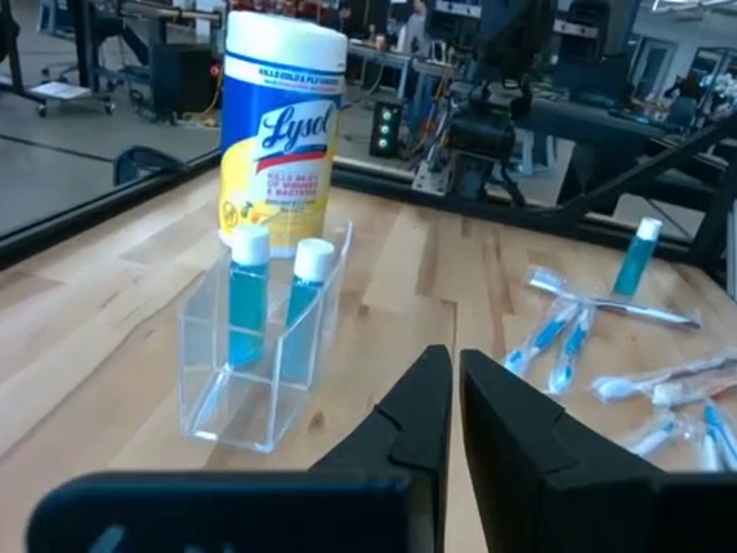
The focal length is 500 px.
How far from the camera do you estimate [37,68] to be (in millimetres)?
3826

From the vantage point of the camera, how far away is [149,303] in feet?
1.353

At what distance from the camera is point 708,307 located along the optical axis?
1.901ft

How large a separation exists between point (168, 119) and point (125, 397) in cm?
382.1

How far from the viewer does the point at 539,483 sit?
0.058 meters

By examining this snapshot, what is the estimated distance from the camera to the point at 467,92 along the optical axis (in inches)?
25.75

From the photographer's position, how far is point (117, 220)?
52.9 cm

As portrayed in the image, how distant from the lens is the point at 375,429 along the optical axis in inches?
2.70

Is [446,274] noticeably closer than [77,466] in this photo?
No

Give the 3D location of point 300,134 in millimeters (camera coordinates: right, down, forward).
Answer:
(-60, -128, 455)

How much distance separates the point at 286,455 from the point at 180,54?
12.554 ft

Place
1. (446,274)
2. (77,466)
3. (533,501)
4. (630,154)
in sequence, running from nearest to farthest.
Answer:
(533,501)
(77,466)
(446,274)
(630,154)

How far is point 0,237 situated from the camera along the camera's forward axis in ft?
1.383

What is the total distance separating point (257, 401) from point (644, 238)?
0.472 m

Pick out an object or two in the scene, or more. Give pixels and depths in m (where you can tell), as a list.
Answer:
- canister [278,131]: 0.450 m
- station [266,341]

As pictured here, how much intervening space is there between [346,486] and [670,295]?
26.42 inches

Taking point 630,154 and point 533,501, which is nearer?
point 533,501

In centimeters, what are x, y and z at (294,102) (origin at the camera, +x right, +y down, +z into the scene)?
(-6.4, -15.1, 43.9)
